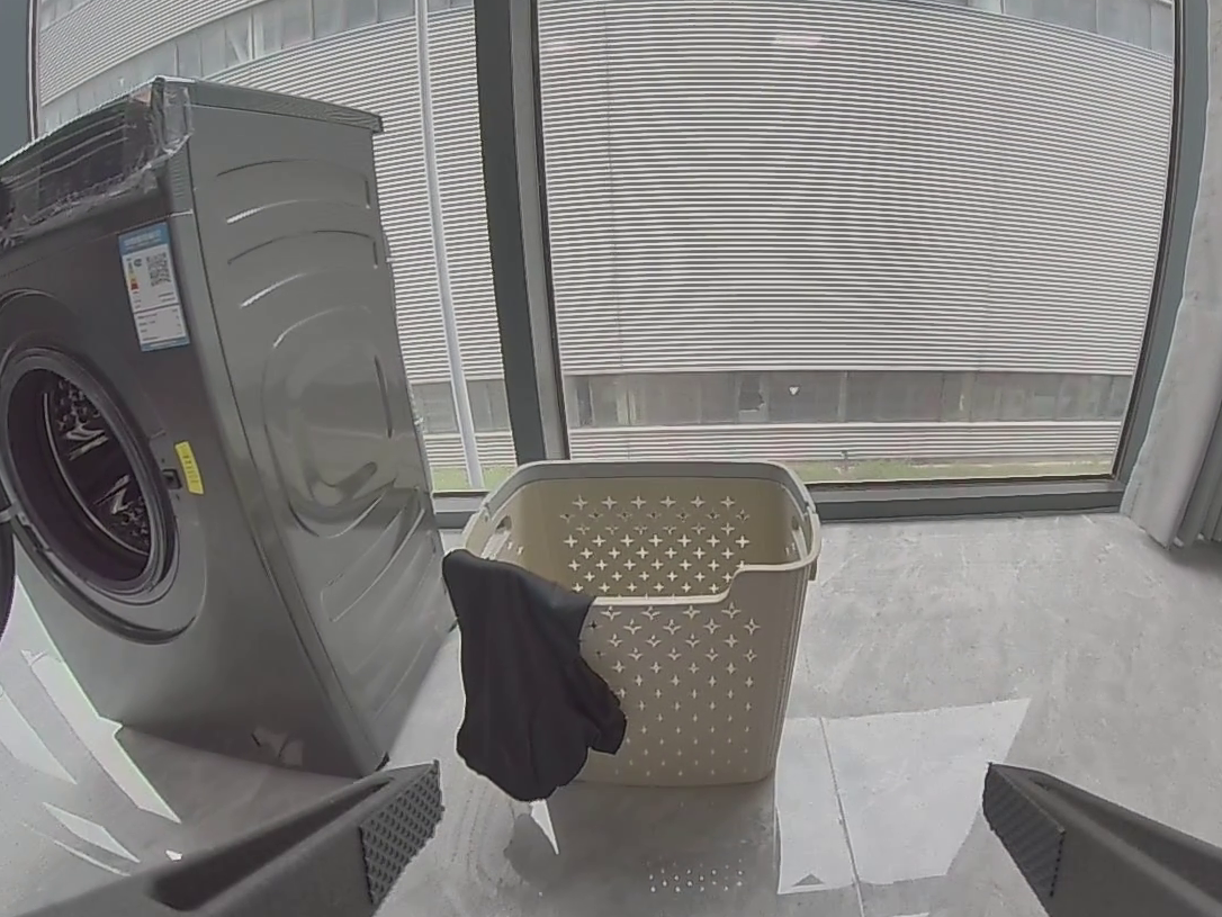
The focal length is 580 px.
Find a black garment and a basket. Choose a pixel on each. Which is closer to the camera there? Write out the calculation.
Black garment: at (541, 709), depth ≈ 56.5 cm
Basket: at (691, 559), depth ≈ 82.2 cm
Depths: 56.5 < 82.2
Closer to the camera: black garment
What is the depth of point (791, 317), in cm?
121.7
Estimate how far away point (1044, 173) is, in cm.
107.9
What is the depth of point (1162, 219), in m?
1.105
